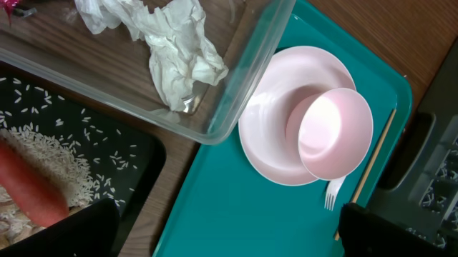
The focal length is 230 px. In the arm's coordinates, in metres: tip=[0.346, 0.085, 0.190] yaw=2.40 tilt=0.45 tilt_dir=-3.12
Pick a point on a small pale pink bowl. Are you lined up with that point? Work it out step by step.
Small pale pink bowl: pixel (330, 127)
Where the gripper would land: (175, 133)
Offset right in the picture: about 0.224 m
Offset up in the picture: about 0.000 m
Picture right, in the arm's axes = (cos(yaw), sin(yaw)) = (cos(2.40), sin(2.40)) = (-0.737, 0.675)
Picture up, in the arm's axes = (-sin(yaw), cos(yaw)) = (-0.675, -0.737)
Move = offset right * picture right + offset up * picture up = 0.224 * (-0.737, 0.675) + 0.000 * (-0.675, -0.737) = (-0.165, 0.151) m
Target = tip + move = (0.346, 0.085) + (-0.165, 0.151) = (0.181, 0.236) m
Distance to move = sqrt((-0.165)^2 + 0.151^2) = 0.224 m
Lined up (within 0.02 m)? 0.224 >= 0.02, so no
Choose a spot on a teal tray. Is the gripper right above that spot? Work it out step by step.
Teal tray: pixel (240, 216)
Where the gripper would land: (175, 133)
Offset right in the picture: about 0.087 m
Offset up in the picture: about -0.125 m
Picture right, in the arm's axes = (cos(yaw), sin(yaw)) = (cos(2.40), sin(2.40)) = (-0.737, 0.675)
Picture up, in the arm's axes = (-sin(yaw), cos(yaw)) = (-0.675, -0.737)
Move = offset right * picture right + offset up * picture up = 0.087 * (-0.737, 0.675) + (-0.125) * (-0.675, -0.737) = (0.020, 0.151) m
Target = tip + move = (0.346, 0.085) + (0.020, 0.151) = (0.366, 0.236) m
Distance to move = sqrt(0.020^2 + 0.151^2) = 0.152 m
Lined up (within 0.02 m)? 0.152 >= 0.02, so no
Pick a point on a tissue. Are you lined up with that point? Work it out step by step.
Tissue: pixel (187, 61)
Where the gripper would land: (175, 133)
Offset right in the picture: about 0.013 m
Offset up in the picture: about 0.082 m
Picture right, in the arm's axes = (cos(yaw), sin(yaw)) = (cos(2.40), sin(2.40)) = (-0.737, 0.675)
Picture up, in the arm's axes = (-sin(yaw), cos(yaw)) = (-0.675, -0.737)
Move = offset right * picture right + offset up * picture up = 0.013 * (-0.737, 0.675) + 0.082 * (-0.675, -0.737) = (-0.065, -0.052) m
Target = tip + move = (0.346, 0.085) + (-0.065, -0.052) = (0.281, 0.033) m
Distance to move = sqrt((-0.065)^2 + (-0.052)^2) = 0.083 m
Lined up (within 0.02 m)? 0.083 >= 0.02, so no
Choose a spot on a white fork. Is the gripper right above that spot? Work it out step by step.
White fork: pixel (336, 185)
Where the gripper would land: (175, 133)
Offset right in the picture: about 0.245 m
Offset up in the picture: about -0.094 m
Picture right, in the arm's axes = (cos(yaw), sin(yaw)) = (cos(2.40), sin(2.40)) = (-0.737, 0.675)
Picture up, in the arm's axes = (-sin(yaw), cos(yaw)) = (-0.675, -0.737)
Move = offset right * picture right + offset up * picture up = 0.245 * (-0.737, 0.675) + (-0.094) * (-0.675, -0.737) = (-0.117, 0.235) m
Target = tip + move = (0.346, 0.085) + (-0.117, 0.235) = (0.229, 0.320) m
Distance to move = sqrt((-0.117)^2 + 0.235^2) = 0.263 m
Lined up (within 0.02 m)? 0.263 >= 0.02, so no
